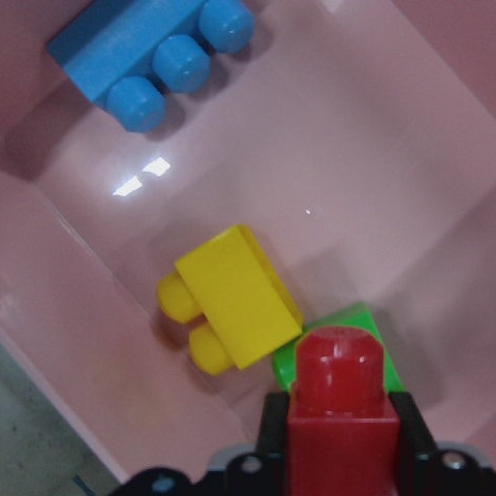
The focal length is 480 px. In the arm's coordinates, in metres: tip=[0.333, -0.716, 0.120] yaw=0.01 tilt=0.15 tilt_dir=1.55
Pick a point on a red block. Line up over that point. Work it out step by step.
Red block: at (343, 423)
Spot straight below the gripper: (338, 421)
Error right in the picture ≈ 0.000 m
Error up in the picture ≈ 0.008 m
Picture right, in the arm's axes = (cos(yaw), sin(yaw)) = (cos(0.01), sin(0.01)) = (1.000, 0.010)
Picture up, in the arm's axes = (-sin(yaw), cos(yaw)) = (-0.010, 1.000)
Move = error right · picture right + error up · picture up = 0.000 · (1.000, 0.010) + 0.008 · (-0.010, 1.000) = (0.000, 0.008) m
New position = tip + move = (0.333, -0.716) + (0.000, 0.008) = (0.333, -0.708) m
Distance to move = √(0.000² + 0.008²) = 0.008 m
Already lined up (within 0.02 m)? 0.008 < 0.02, so yes
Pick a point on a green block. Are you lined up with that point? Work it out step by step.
Green block: at (357, 315)
Spot straight below the gripper: (338, 421)
Error right in the picture ≈ 0.016 m
Error up in the picture ≈ 0.027 m
Picture right, in the arm's axes = (cos(yaw), sin(yaw)) = (cos(0.01), sin(0.01)) = (1.000, 0.010)
Picture up, in the arm's axes = (-sin(yaw), cos(yaw)) = (-0.010, 1.000)
Move = error right · picture right + error up · picture up = 0.016 · (1.000, 0.010) + 0.027 · (-0.010, 1.000) = (0.016, 0.027) m
New position = tip + move = (0.333, -0.716) + (0.016, 0.027) = (0.349, -0.689) m
Distance to move = √(0.016² + 0.027²) = 0.031 m
Lined up (within 0.02 m)? 0.031 ≥ 0.02, so no
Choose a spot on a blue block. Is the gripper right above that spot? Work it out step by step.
Blue block: at (129, 43)
Spot straight below the gripper: (338, 421)
Error right in the picture ≈ -0.095 m
Error up in the picture ≈ 0.167 m
Picture right, in the arm's axes = (cos(yaw), sin(yaw)) = (cos(0.01), sin(0.01)) = (1.000, 0.010)
Picture up, in the arm's axes = (-sin(yaw), cos(yaw)) = (-0.010, 1.000)
Move = error right · picture right + error up · picture up = -0.095 · (1.000, 0.010) + 0.167 · (-0.010, 1.000) = (-0.097, 0.166) m
New position = tip + move = (0.333, -0.716) + (-0.097, 0.166) = (0.236, -0.550) m
Distance to move = √((-0.097)² + 0.166²) = 0.192 m
Lined up (within 0.02 m)? 0.192 ≥ 0.02, so no
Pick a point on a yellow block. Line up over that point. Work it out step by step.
Yellow block: at (233, 283)
Spot straight below the gripper: (338, 421)
Error right in the picture ≈ -0.046 m
Error up in the picture ≈ 0.044 m
Picture right, in the arm's axes = (cos(yaw), sin(yaw)) = (cos(0.01), sin(0.01)) = (1.000, 0.010)
Picture up, in the arm's axes = (-sin(yaw), cos(yaw)) = (-0.010, 1.000)
Move = error right · picture right + error up · picture up = -0.046 · (1.000, 0.010) + 0.044 · (-0.010, 1.000) = (-0.046, 0.044) m
New position = tip + move = (0.333, -0.716) + (-0.046, 0.044) = (0.287, -0.672) m
Distance to move = √((-0.046)² + 0.044²) = 0.064 m
Already lined up (within 0.02 m)? 0.064 ≥ 0.02, so no
